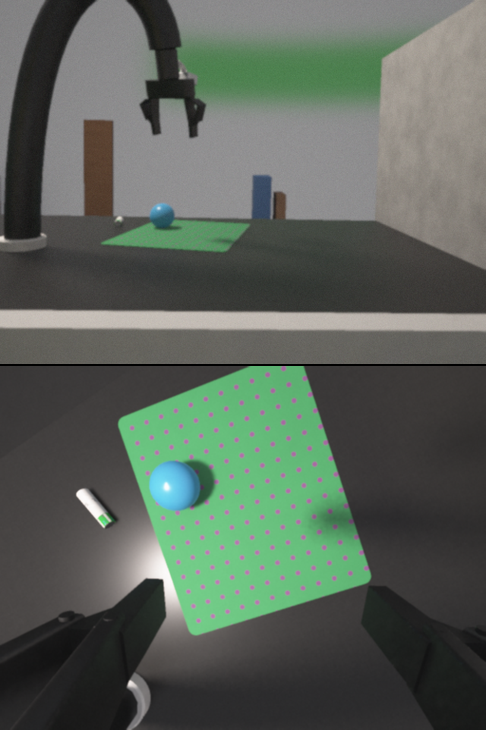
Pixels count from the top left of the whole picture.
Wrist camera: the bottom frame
Query: If I'm looking through this camera, how far away is the ball near (174,485)?
Result: roughly 0.302 meters
Query: More than 0.15 meters between the camera and the battery near (95,508)?
Result: yes
Query: How far away from the viewer does pixel (294,555) sit?
Result: roughly 0.360 meters
